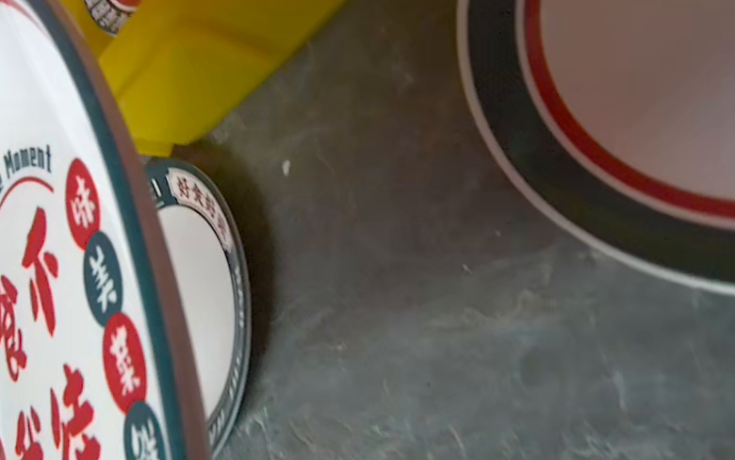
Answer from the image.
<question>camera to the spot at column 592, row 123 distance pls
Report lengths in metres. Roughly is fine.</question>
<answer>0.24 metres</answer>
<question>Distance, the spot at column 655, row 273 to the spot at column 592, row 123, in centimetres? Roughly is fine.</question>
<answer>5 centimetres</answer>
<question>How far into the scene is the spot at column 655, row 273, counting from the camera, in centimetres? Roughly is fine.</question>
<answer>21 centimetres</answer>
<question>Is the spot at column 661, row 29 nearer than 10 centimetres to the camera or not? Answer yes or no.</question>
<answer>no</answer>
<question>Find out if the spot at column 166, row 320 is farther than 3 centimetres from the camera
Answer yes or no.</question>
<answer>yes</answer>
